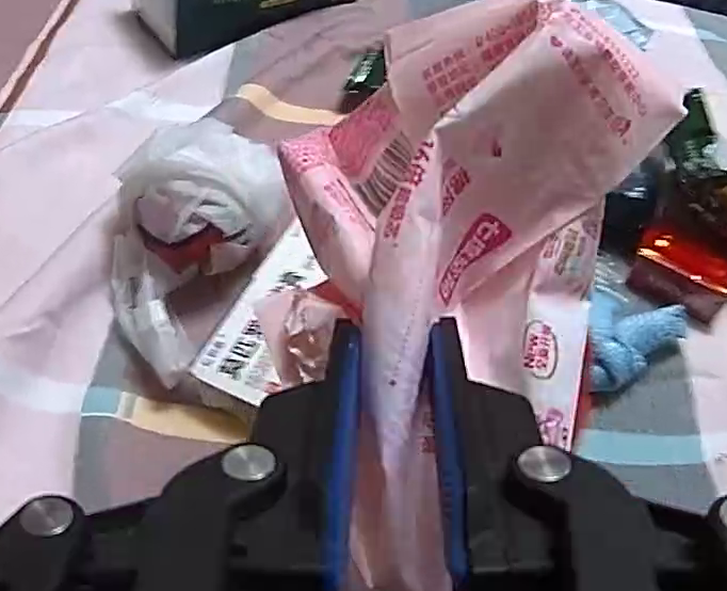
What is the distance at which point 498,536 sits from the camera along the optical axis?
2.86 inches

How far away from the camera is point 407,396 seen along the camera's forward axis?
11.4 cm

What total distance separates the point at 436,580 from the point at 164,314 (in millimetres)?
181

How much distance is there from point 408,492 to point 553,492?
0.143ft

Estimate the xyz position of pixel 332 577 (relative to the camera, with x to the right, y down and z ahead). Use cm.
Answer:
(-0.4, 3.2, 6.9)

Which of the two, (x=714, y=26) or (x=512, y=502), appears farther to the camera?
(x=714, y=26)

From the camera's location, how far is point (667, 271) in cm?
31.4

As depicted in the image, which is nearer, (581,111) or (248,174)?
(581,111)

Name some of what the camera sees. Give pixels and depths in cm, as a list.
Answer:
- crumpled pink plastic wrapper (493, 130): 12.4 cm
- white plastic bag (194, 194): 26.7 cm

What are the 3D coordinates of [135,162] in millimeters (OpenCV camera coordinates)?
(-101, -56, 272)

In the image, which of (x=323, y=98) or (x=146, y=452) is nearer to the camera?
(x=146, y=452)

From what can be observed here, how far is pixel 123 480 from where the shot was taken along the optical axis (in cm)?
24.0

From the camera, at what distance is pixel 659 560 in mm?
68

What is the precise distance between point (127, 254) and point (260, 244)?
0.205 feet

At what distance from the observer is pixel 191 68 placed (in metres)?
0.39

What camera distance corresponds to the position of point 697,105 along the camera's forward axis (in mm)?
305

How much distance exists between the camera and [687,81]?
0.47 m

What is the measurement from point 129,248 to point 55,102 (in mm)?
165
